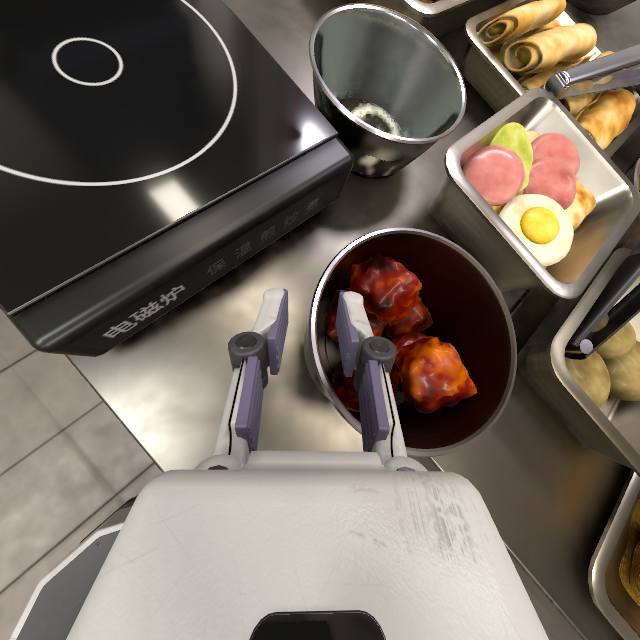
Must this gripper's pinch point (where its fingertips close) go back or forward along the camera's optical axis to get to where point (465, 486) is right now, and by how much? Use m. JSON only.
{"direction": "back", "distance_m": 0.086}

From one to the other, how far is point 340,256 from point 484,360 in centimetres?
13.0

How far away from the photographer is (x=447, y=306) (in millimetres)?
206

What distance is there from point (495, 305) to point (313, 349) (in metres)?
0.133

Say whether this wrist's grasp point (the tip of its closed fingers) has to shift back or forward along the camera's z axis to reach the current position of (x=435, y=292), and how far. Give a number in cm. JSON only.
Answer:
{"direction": "forward", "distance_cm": 7.2}

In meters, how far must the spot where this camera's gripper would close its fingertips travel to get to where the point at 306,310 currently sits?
0.088

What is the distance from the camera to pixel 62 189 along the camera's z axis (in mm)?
140

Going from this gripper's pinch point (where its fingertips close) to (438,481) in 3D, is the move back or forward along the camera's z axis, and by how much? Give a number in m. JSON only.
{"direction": "back", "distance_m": 0.085}

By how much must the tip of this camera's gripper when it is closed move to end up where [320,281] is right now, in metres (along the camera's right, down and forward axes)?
(0.004, -0.023, 0.004)

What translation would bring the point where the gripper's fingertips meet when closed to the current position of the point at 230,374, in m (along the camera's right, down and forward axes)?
(-0.069, 0.043, 0.062)

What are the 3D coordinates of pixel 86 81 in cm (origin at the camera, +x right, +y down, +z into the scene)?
(-14.8, -15.2, 15.6)

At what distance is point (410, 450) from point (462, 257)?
0.425 ft

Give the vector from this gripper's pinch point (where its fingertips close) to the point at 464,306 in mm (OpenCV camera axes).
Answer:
(117, -12, 56)

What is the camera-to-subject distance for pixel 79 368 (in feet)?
0.583

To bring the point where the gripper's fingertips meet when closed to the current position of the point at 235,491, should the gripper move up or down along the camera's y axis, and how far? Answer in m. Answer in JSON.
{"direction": "down", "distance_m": 0.032}

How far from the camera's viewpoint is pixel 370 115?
0.284 metres

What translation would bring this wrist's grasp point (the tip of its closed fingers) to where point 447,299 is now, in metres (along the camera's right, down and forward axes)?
(0.110, -0.018, 0.067)

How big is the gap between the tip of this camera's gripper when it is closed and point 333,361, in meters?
0.089

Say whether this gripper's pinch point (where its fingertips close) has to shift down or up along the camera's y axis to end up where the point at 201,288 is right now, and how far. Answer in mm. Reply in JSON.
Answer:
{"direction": "up", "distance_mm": 26}

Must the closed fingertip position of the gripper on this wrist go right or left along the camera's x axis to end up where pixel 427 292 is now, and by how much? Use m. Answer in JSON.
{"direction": "right", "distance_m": 0.098}
